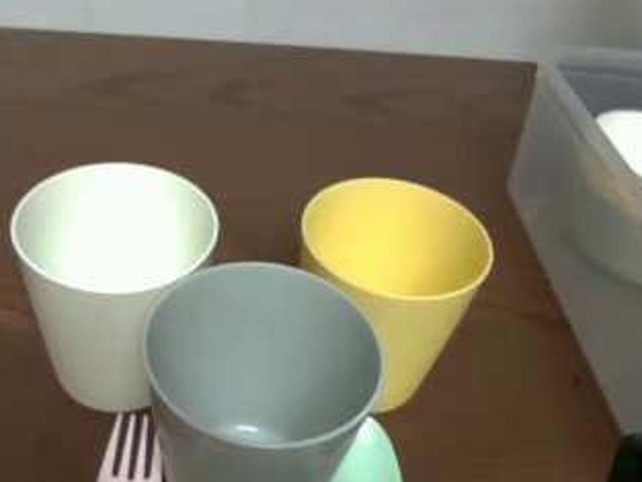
Out of point 362,294 and point 247,136, which is closer in?
Answer:
point 362,294
Can you estimate how far point 85,177 is from point 583,97?
Answer:
around 12.2 inches
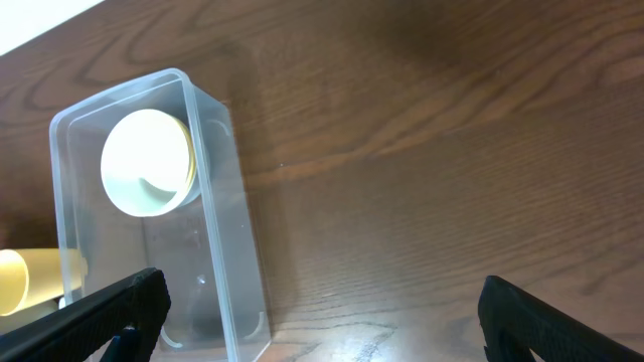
Can you estimate how far point 468,277 is from point 306,60?
Answer:
around 11.6 inches
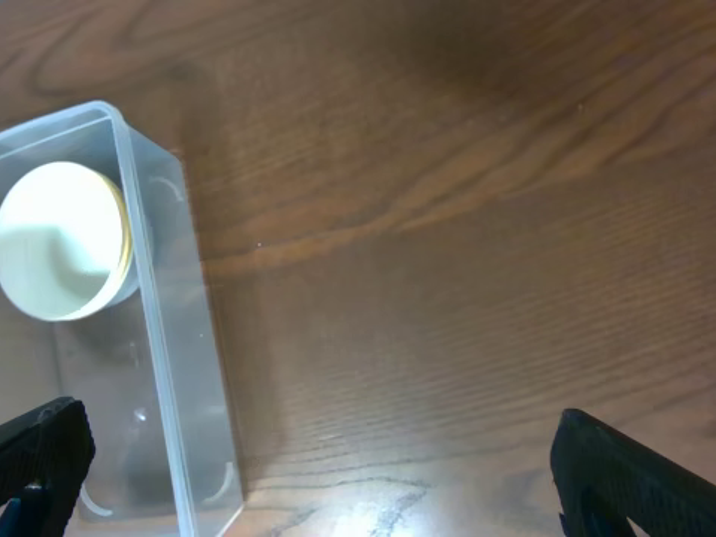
Can you estimate how far point 364,396 is from point 278,488?
Answer:
around 3.9 inches
